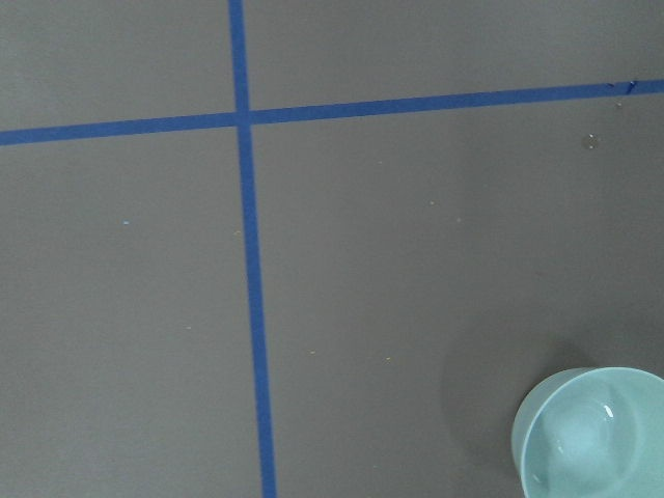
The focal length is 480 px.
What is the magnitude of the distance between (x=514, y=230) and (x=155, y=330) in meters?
0.261

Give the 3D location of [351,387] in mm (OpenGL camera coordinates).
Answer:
(13, -96, -338)

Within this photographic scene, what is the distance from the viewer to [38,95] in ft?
1.081

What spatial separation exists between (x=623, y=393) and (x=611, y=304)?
62mm

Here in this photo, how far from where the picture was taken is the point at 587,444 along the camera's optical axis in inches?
13.50

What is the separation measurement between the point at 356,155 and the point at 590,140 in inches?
6.60

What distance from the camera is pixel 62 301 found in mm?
331

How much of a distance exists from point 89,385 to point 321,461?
0.554 feet

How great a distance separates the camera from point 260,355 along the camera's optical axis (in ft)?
1.104

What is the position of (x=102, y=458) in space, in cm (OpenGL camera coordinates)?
(-15.9, -14.4, -33.3)

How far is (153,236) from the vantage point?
0.332 metres

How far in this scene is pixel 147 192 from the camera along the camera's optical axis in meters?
0.332

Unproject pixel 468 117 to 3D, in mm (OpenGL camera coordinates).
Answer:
(96, 94, -339)

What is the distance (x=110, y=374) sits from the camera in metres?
0.333

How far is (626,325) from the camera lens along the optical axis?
0.344 meters

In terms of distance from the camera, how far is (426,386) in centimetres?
34.0

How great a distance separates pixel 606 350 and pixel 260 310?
24.8 centimetres

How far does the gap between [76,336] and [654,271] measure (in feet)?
1.345
